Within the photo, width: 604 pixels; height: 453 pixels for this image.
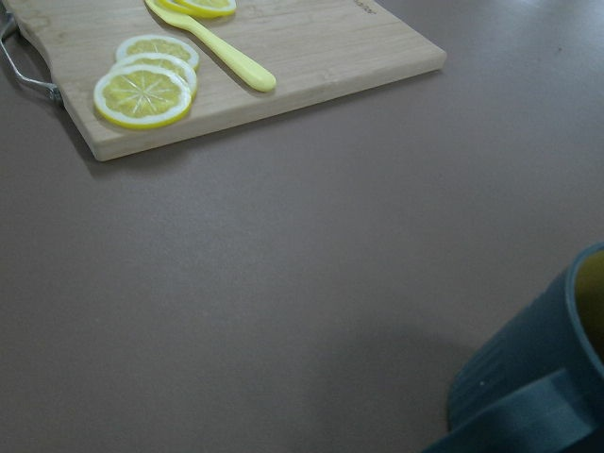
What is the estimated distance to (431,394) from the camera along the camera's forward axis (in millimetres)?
212

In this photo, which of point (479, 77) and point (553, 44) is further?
point (553, 44)

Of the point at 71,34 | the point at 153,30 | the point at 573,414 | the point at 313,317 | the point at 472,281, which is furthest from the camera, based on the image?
the point at 153,30

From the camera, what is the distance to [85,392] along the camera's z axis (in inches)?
7.29

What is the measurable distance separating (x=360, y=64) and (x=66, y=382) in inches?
12.29

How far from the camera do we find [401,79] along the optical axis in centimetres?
39.7

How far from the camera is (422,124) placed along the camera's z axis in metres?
0.359

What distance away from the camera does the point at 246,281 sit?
0.768 feet

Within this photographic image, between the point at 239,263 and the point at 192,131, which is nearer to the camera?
the point at 239,263

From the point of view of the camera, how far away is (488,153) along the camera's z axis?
0.350 metres

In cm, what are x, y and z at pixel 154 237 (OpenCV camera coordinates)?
(-8.1, 0.5, 24.1)

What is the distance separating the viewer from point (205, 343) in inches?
8.19

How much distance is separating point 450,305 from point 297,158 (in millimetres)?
139

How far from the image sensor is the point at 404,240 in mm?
273

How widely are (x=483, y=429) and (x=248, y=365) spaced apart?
0.104 metres

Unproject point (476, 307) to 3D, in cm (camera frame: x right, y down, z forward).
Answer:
(9.9, 4.5, 25.0)

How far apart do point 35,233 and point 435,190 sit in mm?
249

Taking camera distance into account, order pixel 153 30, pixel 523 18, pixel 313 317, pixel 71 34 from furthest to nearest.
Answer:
pixel 523 18, pixel 153 30, pixel 71 34, pixel 313 317

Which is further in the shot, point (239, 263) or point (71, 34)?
point (71, 34)

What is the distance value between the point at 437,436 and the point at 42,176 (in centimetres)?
25.2

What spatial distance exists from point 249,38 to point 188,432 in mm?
303

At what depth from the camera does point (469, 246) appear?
0.280 m

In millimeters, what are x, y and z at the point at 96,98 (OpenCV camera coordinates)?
(-126, -80, 268)
